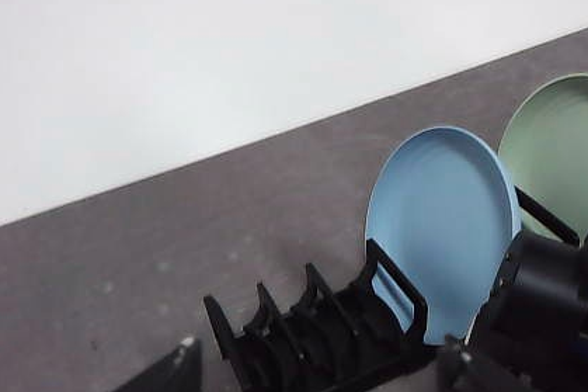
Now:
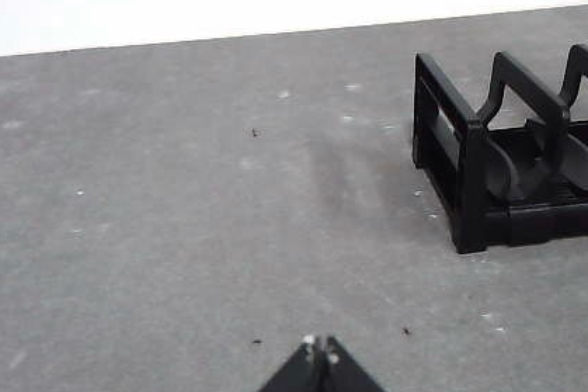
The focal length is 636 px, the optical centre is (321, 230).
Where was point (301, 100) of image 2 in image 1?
[124, 293]
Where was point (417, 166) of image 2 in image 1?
[223, 357]
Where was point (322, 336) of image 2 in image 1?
out of view
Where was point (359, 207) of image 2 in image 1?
out of view
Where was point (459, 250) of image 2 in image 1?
out of view
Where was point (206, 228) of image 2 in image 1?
out of view
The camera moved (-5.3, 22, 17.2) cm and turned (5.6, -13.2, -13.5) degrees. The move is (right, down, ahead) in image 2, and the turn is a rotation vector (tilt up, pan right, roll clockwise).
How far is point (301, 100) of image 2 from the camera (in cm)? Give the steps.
In image 1: (124, 293)
Lens distortion: small
With the camera's turn undone = (124, 293) rotated by (-5.6, 13.2, 13.5) degrees = (258, 322)
Parallax in y = 322 - 100 = 222 px
Pixels from centre = 322 - 230 = 92 px
Depth = (focal length × move down - pixels from centre × move ahead) / parallax = (636 × 22 - 92 × 17.2) / 222 = (13992 - 1582.4) / 222 = 12409.6 / 222 = 55.9 cm
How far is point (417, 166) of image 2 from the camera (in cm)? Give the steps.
In image 1: (223, 357)
Lens distortion: small
With the camera's turn undone = (223, 357) rotated by (-5.6, 13.2, 13.5) degrees = (334, 411)
Parallax in y = 411 - 166 = 245 px
Pixels from centre = 411 - 230 = 181 px
Depth = (focal length × move down - pixels from centre × move ahead) / parallax = (636 × 22 - 181 × 17.2) / 245 = (13992 - 3113.2) / 245 = 10878.8 / 245 = 44.4 cm
